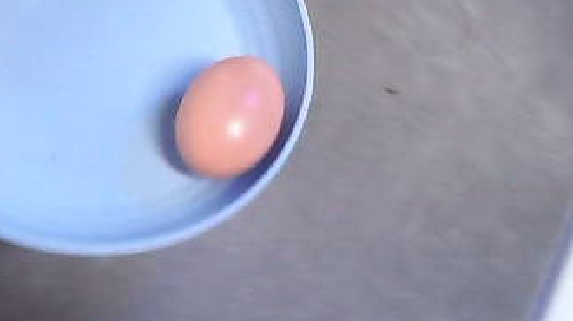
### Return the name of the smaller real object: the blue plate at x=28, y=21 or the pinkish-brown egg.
the pinkish-brown egg

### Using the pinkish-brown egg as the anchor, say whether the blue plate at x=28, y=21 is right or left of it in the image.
left

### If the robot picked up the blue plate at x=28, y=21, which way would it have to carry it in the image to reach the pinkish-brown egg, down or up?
down

